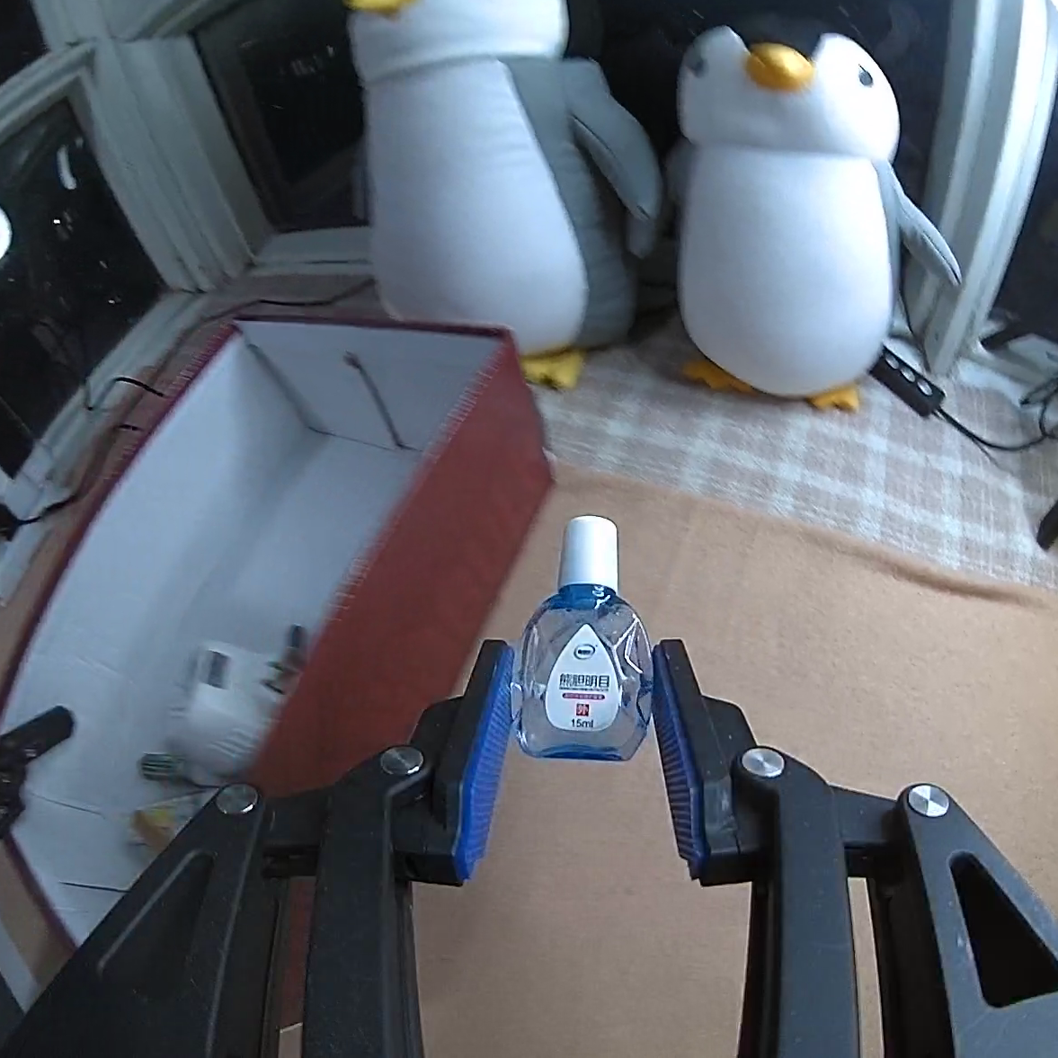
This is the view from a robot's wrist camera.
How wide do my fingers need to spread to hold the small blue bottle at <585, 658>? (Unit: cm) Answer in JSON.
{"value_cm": 2.9}
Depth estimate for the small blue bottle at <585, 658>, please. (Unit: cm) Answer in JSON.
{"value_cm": 11.5}
